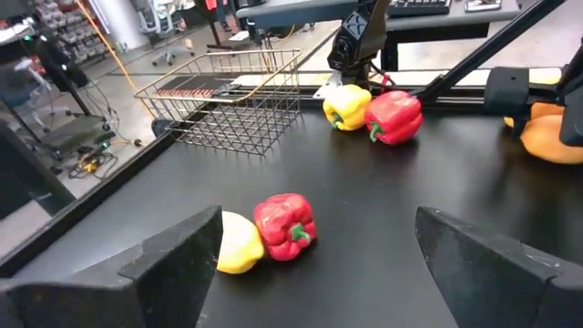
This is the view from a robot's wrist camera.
<question>What's the range from the camera to point x=157, y=202? Round it. Don't use digits.</question>
<answer>nineteen inches</answer>
<question>What's the range from the camera to the lemon @ x=239, y=243? Round it. Don't use digits.</question>
<answer>thirteen inches</answer>
<question>What's the range from the camera to the yellow bell pepper @ x=346, y=105? Round it. Don't use digits.</question>
<answer>twenty inches</answer>
<question>What's the range from the camera to the red bell pepper @ x=284, y=226? Round it. Don't use digits.</question>
<answer>thirteen inches</answer>
<question>What's the range from the camera to point x=522, y=207? Round it. Don't use digits.</question>
<answer>thirteen inches</answer>
<question>What's the range from the camera to point x=393, y=113? Round it. Don't use digits.</question>
<answer>eighteen inches</answer>
<question>what is distance of point x=224, y=184 to the camera
Round it. Don't use digits.</question>
<answer>nineteen inches</answer>
